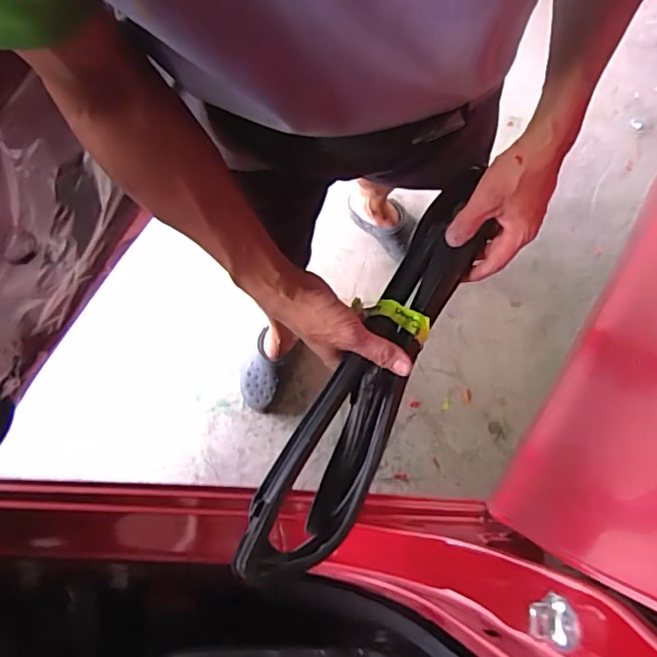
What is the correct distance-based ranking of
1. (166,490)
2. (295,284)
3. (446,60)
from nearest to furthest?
(446,60) → (295,284) → (166,490)

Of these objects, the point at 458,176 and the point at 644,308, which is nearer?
the point at 458,176

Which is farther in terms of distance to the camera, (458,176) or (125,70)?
(458,176)

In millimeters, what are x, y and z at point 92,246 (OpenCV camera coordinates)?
(-378, -132, 869)

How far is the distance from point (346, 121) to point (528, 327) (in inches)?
40.07

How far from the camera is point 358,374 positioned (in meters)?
0.52

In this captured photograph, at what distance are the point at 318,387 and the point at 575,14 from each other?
966mm

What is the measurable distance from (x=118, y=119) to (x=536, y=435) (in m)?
0.71

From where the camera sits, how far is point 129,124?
405 millimetres

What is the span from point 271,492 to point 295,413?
811mm

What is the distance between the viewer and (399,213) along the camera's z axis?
4.207 ft

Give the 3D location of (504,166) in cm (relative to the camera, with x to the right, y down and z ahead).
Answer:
(16.1, -14.8, 49.4)

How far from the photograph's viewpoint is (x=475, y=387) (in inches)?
50.50

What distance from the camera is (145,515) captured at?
1444 millimetres

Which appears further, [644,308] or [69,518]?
[69,518]

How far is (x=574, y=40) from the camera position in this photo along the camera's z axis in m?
0.44

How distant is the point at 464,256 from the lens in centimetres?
56.6

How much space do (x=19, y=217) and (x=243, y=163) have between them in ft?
1.06

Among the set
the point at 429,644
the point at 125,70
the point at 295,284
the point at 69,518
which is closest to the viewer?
the point at 125,70

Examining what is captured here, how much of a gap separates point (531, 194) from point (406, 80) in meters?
0.19

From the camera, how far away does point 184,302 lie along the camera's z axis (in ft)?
4.12

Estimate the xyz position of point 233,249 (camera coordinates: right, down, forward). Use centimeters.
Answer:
(-8.3, -6.9, 47.7)

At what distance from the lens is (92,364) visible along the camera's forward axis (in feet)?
3.87
